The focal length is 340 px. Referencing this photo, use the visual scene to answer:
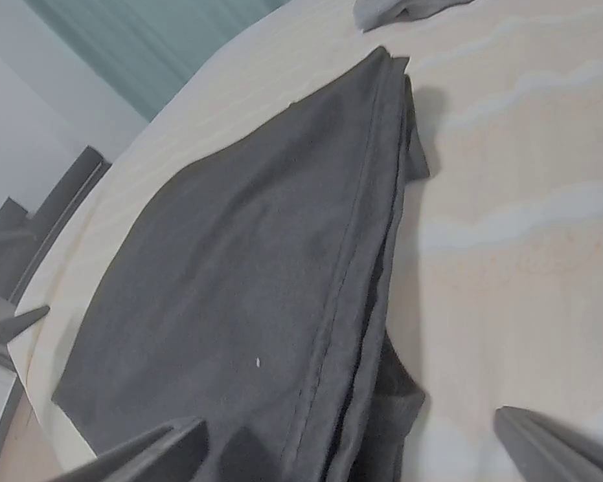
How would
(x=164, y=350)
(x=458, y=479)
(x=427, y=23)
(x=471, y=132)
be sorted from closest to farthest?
1. (x=458, y=479)
2. (x=471, y=132)
3. (x=164, y=350)
4. (x=427, y=23)

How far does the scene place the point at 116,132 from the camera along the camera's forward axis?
7.690 feet

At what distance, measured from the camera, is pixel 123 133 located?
237.6cm

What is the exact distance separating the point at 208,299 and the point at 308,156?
87 mm

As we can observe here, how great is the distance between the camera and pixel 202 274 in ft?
0.58

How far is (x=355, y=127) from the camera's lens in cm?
16.0

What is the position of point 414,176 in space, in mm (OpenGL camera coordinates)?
(50, 29, -144)

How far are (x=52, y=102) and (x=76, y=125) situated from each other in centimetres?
23.9

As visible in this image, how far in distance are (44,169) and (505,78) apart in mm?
2981

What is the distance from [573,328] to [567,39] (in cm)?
17.1

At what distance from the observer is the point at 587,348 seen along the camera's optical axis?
0.07 metres

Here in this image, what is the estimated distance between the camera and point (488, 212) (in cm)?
11.3

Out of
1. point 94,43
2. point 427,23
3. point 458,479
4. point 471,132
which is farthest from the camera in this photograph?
point 94,43

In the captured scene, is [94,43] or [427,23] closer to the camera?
[427,23]

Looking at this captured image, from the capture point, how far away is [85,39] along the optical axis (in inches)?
77.47

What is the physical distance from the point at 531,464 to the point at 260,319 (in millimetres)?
105

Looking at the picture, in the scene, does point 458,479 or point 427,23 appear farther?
point 427,23

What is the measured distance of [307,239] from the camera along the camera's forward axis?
141 mm

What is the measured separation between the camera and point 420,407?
0.291ft

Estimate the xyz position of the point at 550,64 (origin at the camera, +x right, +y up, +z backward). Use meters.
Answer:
(0.127, 0.094, -0.135)

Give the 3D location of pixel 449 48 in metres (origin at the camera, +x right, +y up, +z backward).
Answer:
(0.100, 0.136, -0.203)

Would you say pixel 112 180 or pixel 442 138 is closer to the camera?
pixel 442 138
